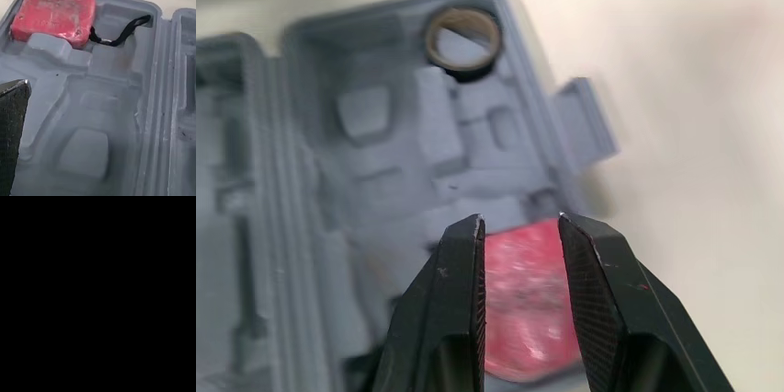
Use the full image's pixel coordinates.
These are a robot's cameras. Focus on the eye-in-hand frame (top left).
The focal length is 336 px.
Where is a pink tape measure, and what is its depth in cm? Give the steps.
Pixel: (54, 8)
Edge pixels: (20, 7), (94, 16)
Span in pixels = √((94 − 20)² + (16 − 7)²) = 75 px
Physical span ≈ 5.7 cm
Depth = focal length × physical span / span in pixels = 336 × 5.7 / 75 = 25.5 cm
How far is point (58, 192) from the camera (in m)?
0.180
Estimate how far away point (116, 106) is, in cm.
22.4
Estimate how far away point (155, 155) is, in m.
0.184
